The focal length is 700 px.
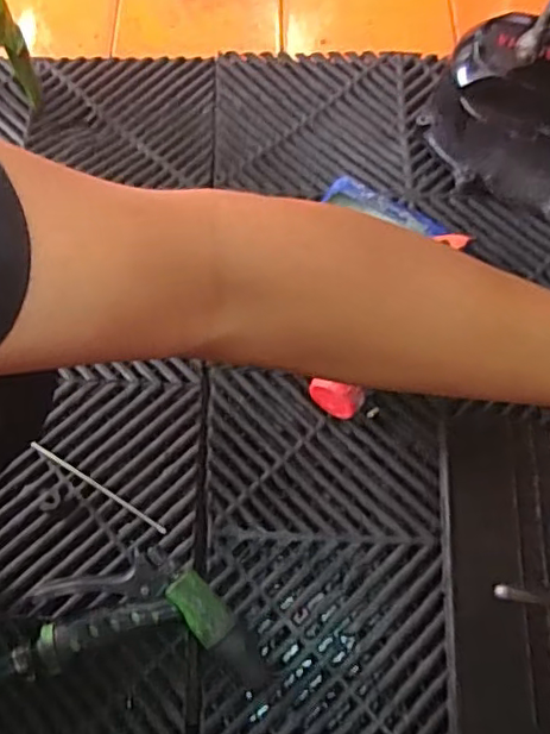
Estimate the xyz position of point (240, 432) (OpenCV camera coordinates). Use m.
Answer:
(-0.031, 0.056, 0.599)

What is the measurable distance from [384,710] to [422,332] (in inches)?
13.61

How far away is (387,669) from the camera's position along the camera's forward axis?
0.536 m

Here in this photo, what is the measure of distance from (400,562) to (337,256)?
1.193ft

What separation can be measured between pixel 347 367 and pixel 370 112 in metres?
0.543

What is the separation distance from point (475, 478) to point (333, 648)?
181 millimetres

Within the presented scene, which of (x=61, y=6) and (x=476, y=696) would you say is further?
(x=61, y=6)

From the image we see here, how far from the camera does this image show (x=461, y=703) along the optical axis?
1.734 ft

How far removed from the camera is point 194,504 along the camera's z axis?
570mm

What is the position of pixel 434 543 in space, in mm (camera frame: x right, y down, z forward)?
(124, 140, 577)

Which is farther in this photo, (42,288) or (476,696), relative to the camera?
(476,696)

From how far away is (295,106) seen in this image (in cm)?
77.1

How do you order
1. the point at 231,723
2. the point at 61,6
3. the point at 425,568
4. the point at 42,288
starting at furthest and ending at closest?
the point at 61,6 > the point at 425,568 > the point at 231,723 > the point at 42,288

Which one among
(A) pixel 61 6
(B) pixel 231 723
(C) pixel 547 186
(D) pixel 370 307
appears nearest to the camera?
(D) pixel 370 307

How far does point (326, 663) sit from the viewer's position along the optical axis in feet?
1.752

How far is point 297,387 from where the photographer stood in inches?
25.00

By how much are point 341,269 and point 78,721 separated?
405 millimetres

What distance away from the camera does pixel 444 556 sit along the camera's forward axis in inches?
22.56

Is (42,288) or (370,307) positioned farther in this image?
(370,307)

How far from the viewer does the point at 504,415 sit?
62.3cm

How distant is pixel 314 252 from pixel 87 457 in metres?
0.381

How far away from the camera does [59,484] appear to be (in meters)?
0.568

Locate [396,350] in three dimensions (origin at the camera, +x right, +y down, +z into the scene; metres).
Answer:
(0.049, -0.007, 0.299)
